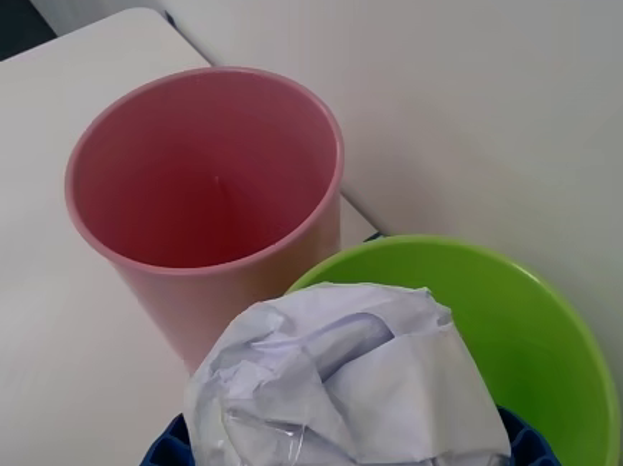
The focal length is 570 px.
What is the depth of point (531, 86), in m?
0.318
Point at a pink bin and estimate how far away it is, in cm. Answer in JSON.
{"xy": [201, 188], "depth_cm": 45.2}
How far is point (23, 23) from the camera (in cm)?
207.4
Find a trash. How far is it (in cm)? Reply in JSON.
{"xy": [345, 460], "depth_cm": 9.5}
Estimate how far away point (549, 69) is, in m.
0.301
